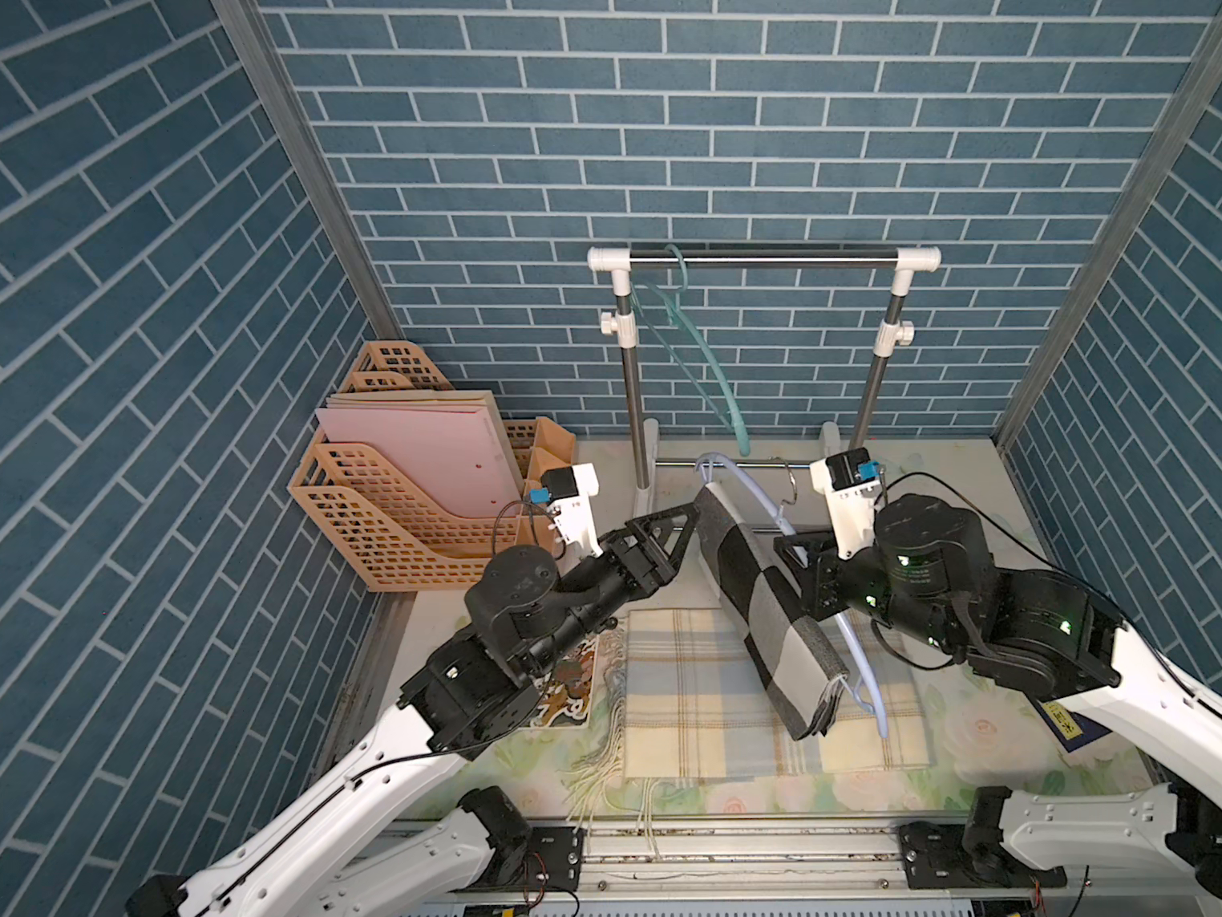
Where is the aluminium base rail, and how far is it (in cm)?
(669, 879), 74.4 cm
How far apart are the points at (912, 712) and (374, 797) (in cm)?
70.0
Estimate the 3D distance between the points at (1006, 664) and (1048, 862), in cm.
36.4
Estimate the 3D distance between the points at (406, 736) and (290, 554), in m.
0.50
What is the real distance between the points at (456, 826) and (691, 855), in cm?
31.0
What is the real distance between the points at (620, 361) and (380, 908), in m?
0.68
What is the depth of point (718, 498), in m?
0.76
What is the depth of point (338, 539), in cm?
89.0
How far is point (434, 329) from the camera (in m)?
1.06
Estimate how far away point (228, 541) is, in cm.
70.3
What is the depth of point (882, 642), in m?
0.54
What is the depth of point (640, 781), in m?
0.81
